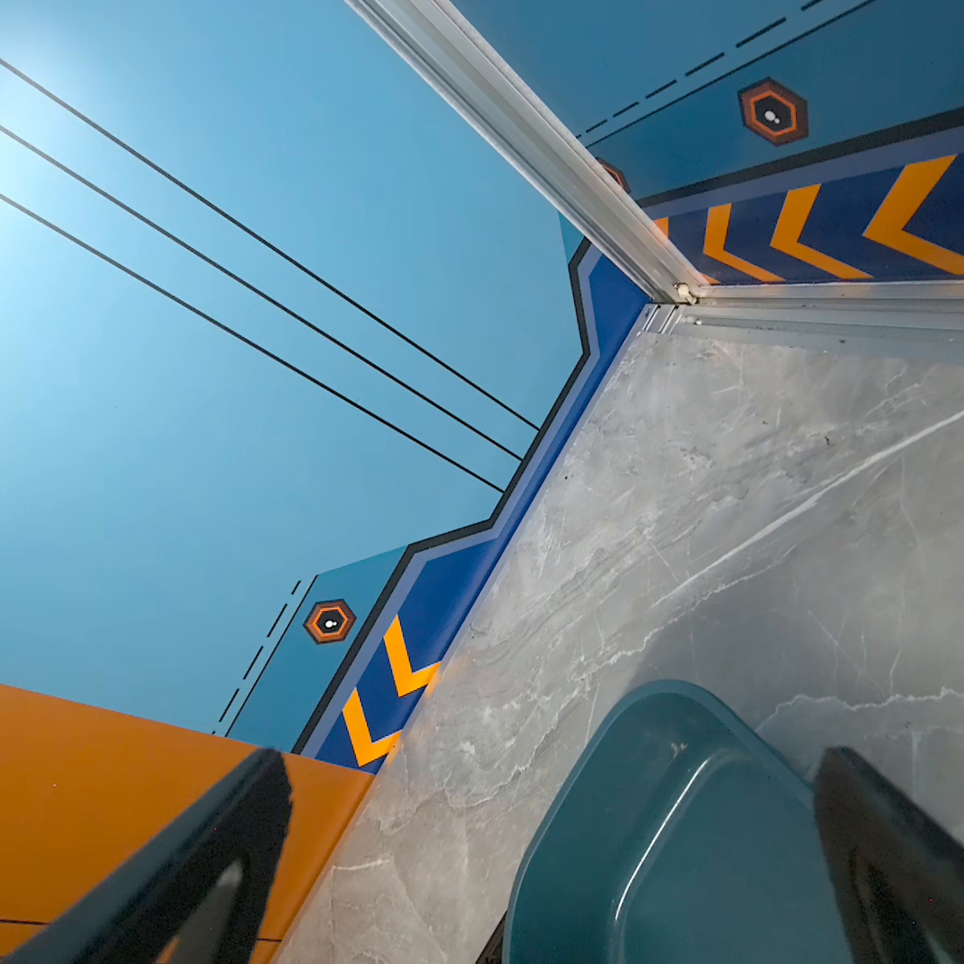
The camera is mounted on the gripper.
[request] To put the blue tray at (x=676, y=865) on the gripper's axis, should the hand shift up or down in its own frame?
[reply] Down
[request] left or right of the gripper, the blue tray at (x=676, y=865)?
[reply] Right
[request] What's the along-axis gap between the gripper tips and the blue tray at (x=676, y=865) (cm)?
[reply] 9.6 cm
